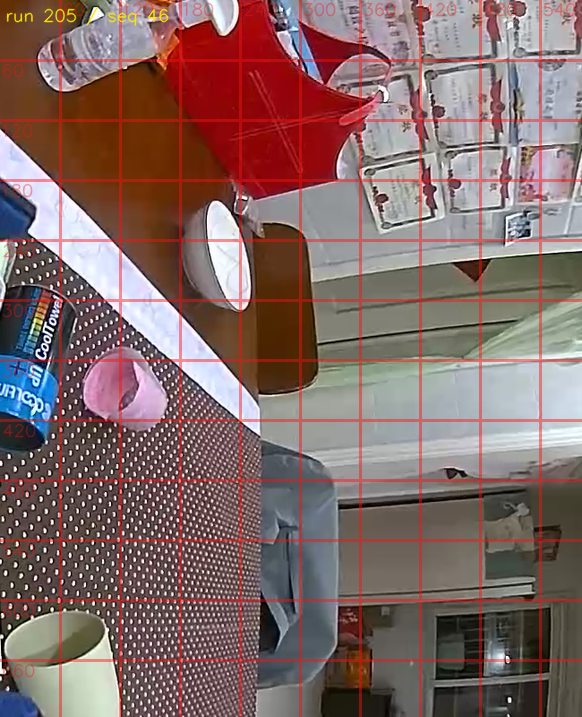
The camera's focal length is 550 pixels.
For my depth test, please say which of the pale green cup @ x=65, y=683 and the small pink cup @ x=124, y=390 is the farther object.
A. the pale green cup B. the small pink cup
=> B
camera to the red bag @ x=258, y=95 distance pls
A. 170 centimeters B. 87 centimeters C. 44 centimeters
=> B
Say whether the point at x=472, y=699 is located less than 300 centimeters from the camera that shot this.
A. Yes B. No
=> B
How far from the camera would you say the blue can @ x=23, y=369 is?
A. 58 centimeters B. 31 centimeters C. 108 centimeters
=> B
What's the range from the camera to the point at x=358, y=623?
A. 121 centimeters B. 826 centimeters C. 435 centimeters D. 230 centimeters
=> C
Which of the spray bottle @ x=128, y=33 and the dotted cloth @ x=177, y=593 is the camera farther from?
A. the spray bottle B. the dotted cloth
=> B
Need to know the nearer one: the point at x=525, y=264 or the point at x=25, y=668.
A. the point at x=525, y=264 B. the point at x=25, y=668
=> B
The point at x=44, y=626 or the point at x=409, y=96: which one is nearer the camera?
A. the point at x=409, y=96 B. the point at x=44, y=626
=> B
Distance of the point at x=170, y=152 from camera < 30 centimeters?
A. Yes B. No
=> B
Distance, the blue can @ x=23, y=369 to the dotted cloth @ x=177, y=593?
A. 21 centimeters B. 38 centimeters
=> B
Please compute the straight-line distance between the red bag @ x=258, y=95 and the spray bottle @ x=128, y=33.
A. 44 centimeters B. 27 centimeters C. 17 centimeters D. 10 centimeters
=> A
